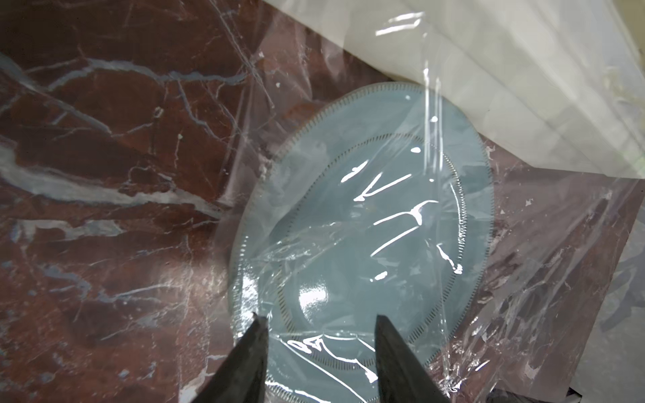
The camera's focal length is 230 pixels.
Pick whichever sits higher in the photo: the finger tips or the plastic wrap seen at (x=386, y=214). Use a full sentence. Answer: In the photo, the plastic wrap seen at (x=386, y=214) appears higher than the finger tips.
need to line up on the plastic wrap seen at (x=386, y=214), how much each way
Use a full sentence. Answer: The in-plane displacement between the gripper axis and the plastic wrap seen at (x=386, y=214) amounts to 47 mm right and 6 mm up.
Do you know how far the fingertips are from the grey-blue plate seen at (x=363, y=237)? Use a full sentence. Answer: Measured from the fingertips, the grey-blue plate is 75 mm away.
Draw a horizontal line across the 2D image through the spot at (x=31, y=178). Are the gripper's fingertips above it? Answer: No.
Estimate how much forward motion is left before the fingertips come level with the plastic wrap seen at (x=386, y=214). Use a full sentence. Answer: Counting only the direction the gripper points, the plastic wrap seen at (x=386, y=214) is ahead of the jaw tips by 78 mm.
